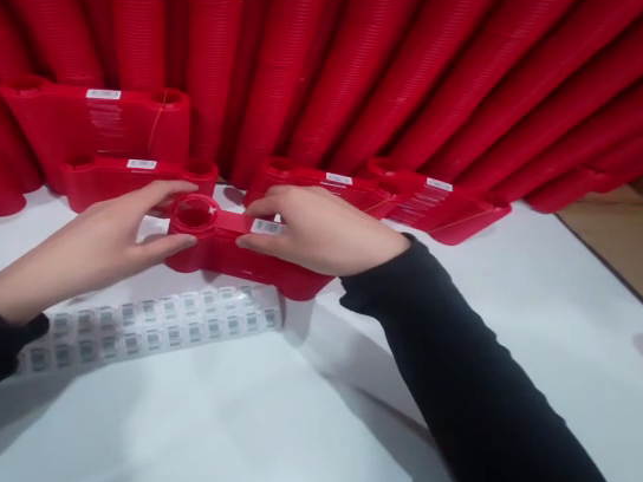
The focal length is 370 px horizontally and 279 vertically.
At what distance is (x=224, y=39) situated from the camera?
25.1cm

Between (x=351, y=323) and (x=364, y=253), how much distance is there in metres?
0.171

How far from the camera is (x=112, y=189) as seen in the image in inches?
12.62

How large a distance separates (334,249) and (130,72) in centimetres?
24.1

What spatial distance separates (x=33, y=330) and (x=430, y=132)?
0.404 meters

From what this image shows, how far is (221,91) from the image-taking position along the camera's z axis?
0.299 m

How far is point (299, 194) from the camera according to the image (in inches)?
9.59

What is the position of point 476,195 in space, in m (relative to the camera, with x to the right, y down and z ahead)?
(0.149, -0.063, 0.415)

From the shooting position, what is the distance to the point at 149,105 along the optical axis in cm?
25.6

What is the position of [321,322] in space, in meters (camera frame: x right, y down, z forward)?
(-0.004, 0.092, 0.363)

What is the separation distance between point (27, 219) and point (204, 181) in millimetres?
193

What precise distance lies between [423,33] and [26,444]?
476 mm

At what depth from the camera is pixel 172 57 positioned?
0.862 feet

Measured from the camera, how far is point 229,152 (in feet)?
1.292

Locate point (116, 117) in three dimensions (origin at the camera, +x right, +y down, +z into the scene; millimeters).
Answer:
(-169, -135, 268)

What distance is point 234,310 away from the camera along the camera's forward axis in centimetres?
31.8

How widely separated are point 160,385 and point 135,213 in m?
0.174

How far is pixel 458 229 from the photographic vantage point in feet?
1.496
